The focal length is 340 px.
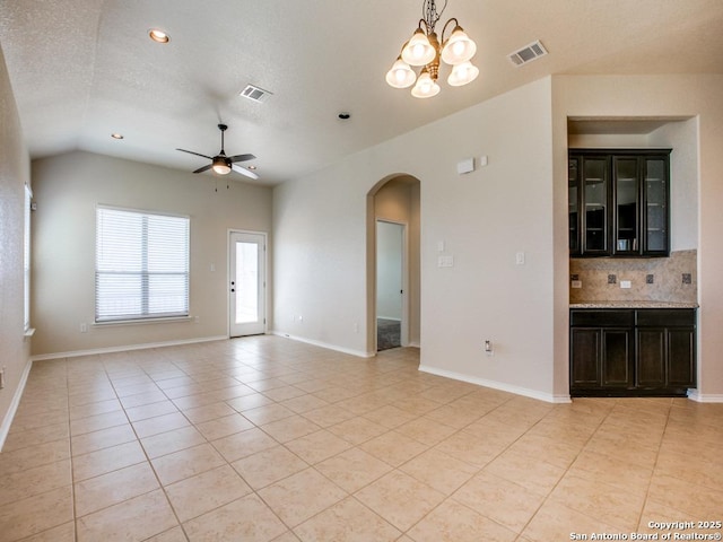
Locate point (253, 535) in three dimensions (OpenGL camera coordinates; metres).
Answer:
(-0.53, -1.30, -1.67)

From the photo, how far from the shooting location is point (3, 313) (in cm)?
279

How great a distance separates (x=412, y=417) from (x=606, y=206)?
123 inches

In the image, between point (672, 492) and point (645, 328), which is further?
point (645, 328)

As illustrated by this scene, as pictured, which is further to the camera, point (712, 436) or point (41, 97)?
point (41, 97)

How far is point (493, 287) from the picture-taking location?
3.86 meters

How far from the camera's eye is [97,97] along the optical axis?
12.2 ft

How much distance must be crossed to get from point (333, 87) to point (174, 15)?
149cm

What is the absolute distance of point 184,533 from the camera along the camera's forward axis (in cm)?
169

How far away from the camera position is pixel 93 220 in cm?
548

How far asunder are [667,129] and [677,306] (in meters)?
1.97

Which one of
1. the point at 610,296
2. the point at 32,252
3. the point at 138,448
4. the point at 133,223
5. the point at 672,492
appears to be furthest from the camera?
the point at 133,223

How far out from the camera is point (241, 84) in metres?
3.44

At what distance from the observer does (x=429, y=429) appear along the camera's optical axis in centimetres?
282

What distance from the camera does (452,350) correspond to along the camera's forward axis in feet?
13.9

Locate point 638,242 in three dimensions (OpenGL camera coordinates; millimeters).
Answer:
(3067, 319, -3777)

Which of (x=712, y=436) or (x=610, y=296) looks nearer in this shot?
(x=712, y=436)

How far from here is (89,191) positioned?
546cm

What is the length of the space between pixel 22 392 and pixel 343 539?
4085 mm

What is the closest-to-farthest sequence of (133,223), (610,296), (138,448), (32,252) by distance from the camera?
1. (138,448)
2. (610,296)
3. (32,252)
4. (133,223)

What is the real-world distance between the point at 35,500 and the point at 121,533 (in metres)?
0.71

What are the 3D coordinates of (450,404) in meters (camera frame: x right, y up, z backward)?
(0.88, -1.32, -3.37)

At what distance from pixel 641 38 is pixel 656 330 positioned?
2713 millimetres
